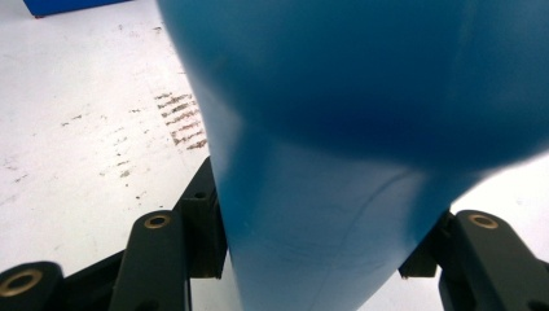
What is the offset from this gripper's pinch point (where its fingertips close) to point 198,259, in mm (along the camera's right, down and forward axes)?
(-30, 23, -34)

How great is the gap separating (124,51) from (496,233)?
1.072 feet

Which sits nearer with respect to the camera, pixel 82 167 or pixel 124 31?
pixel 82 167

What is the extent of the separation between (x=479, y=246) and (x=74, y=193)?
8.55 inches

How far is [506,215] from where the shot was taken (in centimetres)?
20.0

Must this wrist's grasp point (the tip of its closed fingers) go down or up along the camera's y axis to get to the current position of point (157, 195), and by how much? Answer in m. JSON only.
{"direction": "down", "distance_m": 0.020}

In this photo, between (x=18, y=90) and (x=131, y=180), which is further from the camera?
(x=18, y=90)

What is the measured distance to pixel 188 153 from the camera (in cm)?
21.3

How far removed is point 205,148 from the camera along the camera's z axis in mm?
217

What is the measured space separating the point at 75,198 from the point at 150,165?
0.051 metres

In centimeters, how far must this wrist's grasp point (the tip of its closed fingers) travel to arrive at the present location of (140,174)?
13.5

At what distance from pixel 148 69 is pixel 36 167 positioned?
0.419 feet

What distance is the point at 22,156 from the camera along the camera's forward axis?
0.660ft

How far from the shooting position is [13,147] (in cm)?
20.6

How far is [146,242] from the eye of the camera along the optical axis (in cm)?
6.2

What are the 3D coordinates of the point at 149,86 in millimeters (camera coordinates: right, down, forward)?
(-114, -63, 257)

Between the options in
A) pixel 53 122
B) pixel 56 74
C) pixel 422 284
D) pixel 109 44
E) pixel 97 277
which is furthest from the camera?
pixel 109 44

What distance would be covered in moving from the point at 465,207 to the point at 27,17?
472mm

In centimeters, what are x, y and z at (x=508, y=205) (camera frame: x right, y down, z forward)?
(17.2, 3.7, 20.5)

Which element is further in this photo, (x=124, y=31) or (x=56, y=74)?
(x=124, y=31)

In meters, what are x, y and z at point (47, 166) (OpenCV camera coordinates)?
(-0.160, 0.008, 0.198)

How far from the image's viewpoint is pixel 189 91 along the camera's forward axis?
25.6cm

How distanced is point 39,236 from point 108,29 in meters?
0.241

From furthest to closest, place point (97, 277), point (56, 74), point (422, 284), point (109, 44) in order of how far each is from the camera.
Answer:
point (109, 44) → point (56, 74) → point (422, 284) → point (97, 277)

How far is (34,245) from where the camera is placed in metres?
0.164

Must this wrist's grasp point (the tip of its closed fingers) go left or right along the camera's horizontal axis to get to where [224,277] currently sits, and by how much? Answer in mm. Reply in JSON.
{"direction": "left", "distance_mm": 37}

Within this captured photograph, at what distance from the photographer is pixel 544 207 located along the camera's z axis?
20.6cm
